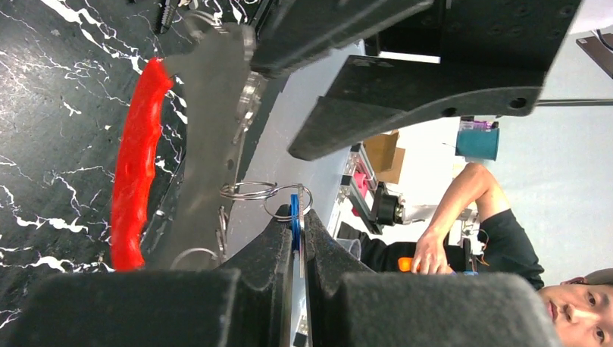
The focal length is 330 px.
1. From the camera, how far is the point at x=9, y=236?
Roughly 10.0 in from the viewpoint.
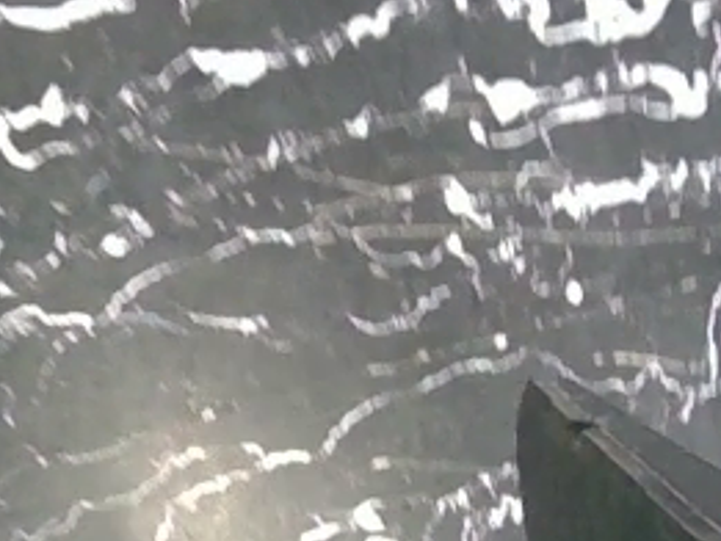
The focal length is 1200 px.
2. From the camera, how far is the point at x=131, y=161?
Roughly 17.1 in from the viewpoint.
